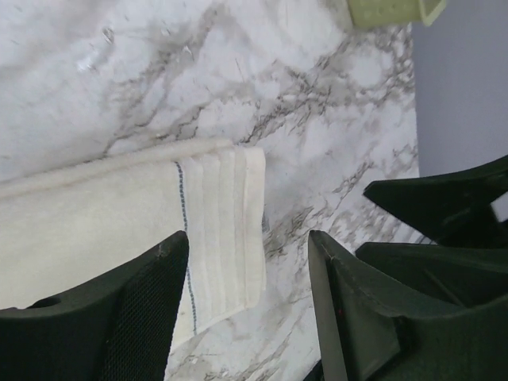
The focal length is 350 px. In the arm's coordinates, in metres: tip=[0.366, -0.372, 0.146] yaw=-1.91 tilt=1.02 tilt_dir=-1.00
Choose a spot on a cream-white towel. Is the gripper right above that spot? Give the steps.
Cream-white towel: at (28, 236)
Spot straight below the gripper: (133, 206)
Gap right in the picture ≈ -0.057 m
Gap up in the picture ≈ -0.012 m
Picture right, in the arm's axes = (cos(yaw), sin(yaw)) = (cos(-1.91), sin(-1.91)) = (-0.333, -0.943)
Picture up, in the arm's axes = (-sin(yaw), cos(yaw)) = (0.943, -0.333)
Move = gap right × picture right + gap up × picture up = -0.057 × (-0.333, -0.943) + (-0.012) × (0.943, -0.333) = (0.008, 0.058) m
Goal = tip + move = (0.366, -0.372) + (0.008, 0.058) = (0.374, -0.314) m
Distance to move = √(0.008² + 0.058²) = 0.059 m
Lined up (within 0.02 m)? 0.059 ≥ 0.02, so no
